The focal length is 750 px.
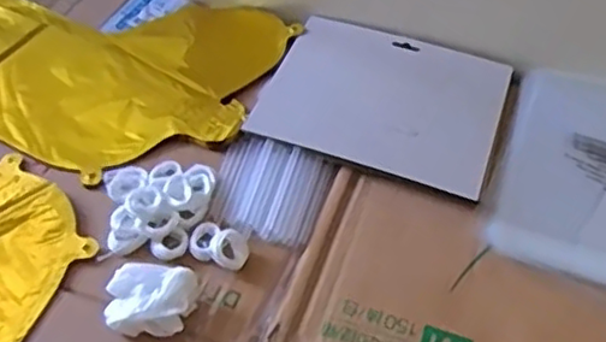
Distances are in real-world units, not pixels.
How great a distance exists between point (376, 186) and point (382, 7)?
7.83 inches

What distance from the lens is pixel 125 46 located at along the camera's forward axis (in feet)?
2.232

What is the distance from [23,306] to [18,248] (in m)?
0.043

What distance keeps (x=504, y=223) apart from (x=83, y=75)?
375mm

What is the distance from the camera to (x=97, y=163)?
58.8 centimetres

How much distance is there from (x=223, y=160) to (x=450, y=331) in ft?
0.706

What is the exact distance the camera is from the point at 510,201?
1.865 feet

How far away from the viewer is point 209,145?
0.597 m

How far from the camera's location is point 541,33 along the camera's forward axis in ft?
2.248

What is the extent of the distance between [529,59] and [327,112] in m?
0.219

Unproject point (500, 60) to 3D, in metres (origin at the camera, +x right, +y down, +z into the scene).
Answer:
(0.186, -0.103, 0.688)

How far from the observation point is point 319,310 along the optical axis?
0.511 meters

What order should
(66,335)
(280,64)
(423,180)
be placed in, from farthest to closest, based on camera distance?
(280,64) → (423,180) → (66,335)

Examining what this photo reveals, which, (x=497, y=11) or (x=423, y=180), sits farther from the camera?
(x=497, y=11)

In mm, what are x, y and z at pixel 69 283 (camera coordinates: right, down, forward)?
(-156, 74, 512)

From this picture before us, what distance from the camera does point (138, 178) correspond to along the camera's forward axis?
56.7 cm

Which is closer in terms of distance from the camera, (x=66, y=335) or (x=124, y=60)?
(x=66, y=335)

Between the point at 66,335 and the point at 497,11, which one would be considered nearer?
the point at 66,335

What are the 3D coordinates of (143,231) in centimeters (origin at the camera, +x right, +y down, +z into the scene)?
(-11.2, 4.2, 53.3)

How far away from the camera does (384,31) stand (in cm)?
69.3

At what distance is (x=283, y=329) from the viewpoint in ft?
1.638

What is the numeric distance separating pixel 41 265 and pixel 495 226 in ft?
1.066

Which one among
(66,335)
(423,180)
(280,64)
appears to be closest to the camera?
(66,335)
